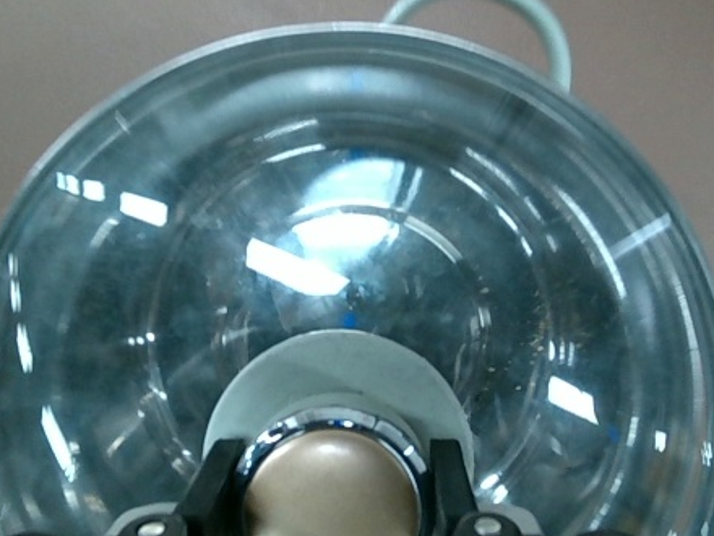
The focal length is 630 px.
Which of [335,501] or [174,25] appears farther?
[174,25]

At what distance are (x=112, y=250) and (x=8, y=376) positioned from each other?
50 mm

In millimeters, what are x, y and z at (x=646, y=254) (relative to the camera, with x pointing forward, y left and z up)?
(191, -89, 4)

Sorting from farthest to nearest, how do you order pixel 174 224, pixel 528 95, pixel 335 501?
pixel 174 224 > pixel 528 95 > pixel 335 501

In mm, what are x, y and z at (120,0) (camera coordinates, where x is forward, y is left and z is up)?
(326, 124, 141)

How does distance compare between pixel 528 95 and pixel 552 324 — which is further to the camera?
pixel 552 324

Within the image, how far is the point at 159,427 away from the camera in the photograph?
0.696ft

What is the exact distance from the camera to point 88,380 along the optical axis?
20.9 centimetres

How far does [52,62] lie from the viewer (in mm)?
331

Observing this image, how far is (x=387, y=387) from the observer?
0.164 metres

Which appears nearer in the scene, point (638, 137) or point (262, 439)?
point (262, 439)

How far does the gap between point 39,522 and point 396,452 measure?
0.131m

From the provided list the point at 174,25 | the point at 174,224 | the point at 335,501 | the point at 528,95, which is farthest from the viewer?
the point at 174,25

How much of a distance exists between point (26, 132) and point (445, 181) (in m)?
0.250

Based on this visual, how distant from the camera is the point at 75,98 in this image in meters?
0.334

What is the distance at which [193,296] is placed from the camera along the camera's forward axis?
208mm

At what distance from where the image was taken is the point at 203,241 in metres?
0.206

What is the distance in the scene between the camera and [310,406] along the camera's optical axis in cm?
14.5

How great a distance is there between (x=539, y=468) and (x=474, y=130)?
113mm

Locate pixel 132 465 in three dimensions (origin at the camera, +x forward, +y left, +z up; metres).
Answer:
(0.211, 0.074, -0.064)

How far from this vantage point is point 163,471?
0.694 feet

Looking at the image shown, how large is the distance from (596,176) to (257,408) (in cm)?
12.0

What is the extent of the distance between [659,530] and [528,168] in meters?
0.122
